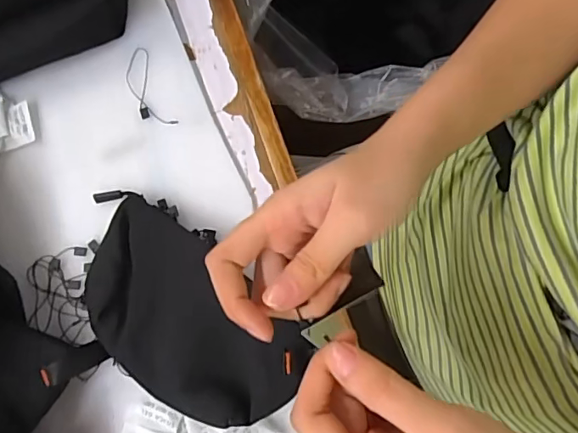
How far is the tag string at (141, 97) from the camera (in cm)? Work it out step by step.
Opposite edges: (135, 48), (169, 125)
True span ≈ 7.5 cm
Apparent span = √((169 - 135)² + (125 - 48)²) = 84 px
Focal length ≈ 500 px
Distance = focal length × true span / apparent span = 500 × 7.5 / 84 = 44.6 cm
